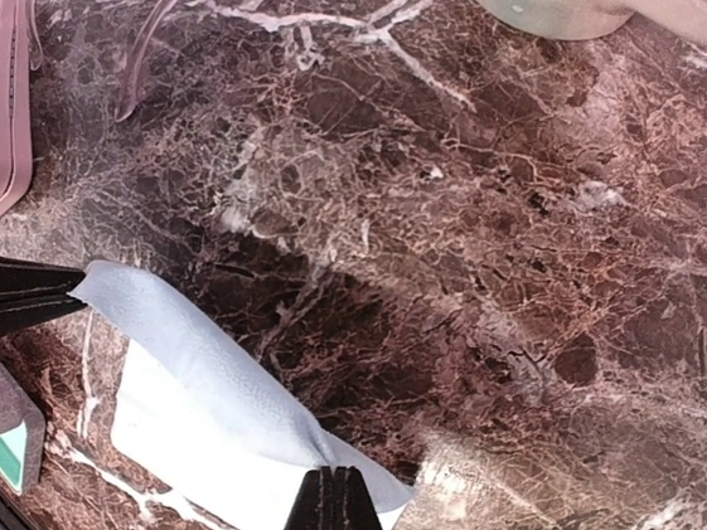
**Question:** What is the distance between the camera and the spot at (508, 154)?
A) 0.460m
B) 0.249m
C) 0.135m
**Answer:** C

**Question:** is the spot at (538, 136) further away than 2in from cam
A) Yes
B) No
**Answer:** A

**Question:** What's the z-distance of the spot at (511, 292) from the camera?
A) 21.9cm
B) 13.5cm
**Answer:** B

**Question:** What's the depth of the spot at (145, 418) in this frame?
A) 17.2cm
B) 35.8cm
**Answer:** A

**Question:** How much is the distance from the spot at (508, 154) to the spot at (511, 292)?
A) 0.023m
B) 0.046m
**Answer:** B

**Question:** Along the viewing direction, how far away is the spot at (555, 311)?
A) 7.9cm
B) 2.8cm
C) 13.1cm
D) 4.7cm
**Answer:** C

